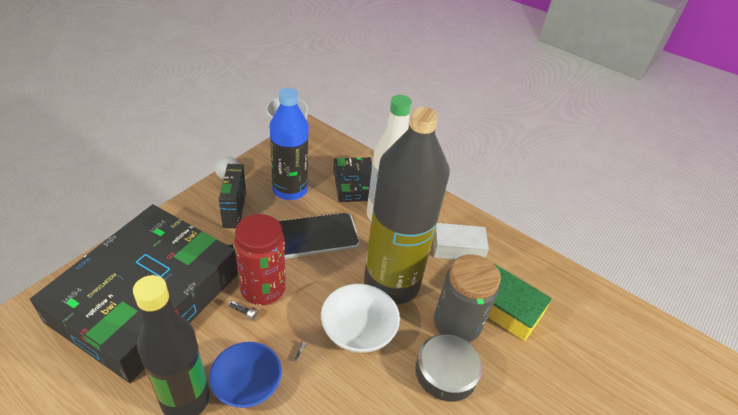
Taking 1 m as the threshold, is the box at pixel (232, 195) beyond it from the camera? nope
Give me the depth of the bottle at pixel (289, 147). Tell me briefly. Estimated at 0.868 m.
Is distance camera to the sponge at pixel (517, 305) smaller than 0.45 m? nope
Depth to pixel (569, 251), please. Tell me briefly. About 2.064 m.
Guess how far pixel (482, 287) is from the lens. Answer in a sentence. That's 0.700 m.
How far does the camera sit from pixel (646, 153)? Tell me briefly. 2.538 m, roughly.
